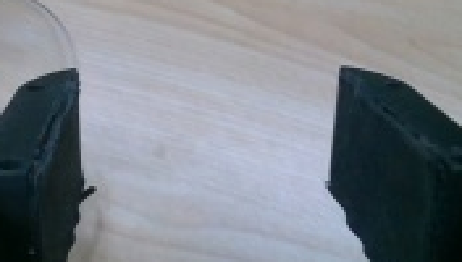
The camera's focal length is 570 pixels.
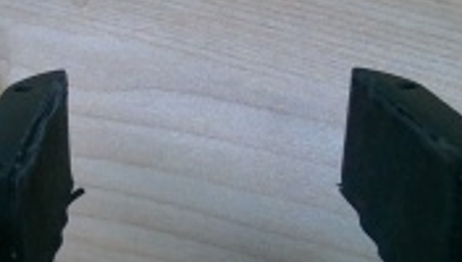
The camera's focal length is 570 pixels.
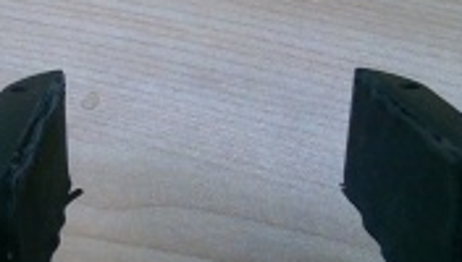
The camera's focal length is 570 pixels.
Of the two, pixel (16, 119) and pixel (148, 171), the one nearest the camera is pixel (16, 119).
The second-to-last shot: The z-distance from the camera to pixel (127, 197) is 14.2cm.
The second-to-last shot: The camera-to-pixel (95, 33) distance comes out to 16.2cm.
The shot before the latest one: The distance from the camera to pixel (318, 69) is 15.9cm.
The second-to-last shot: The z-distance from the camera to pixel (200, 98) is 15.4cm.
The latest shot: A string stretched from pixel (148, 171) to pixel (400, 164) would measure 7.7cm.
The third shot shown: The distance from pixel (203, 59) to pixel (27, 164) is 9.6cm.
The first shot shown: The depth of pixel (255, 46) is 26.1cm.
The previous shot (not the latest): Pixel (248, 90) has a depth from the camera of 15.5cm.
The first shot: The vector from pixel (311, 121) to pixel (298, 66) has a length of 2.8cm.
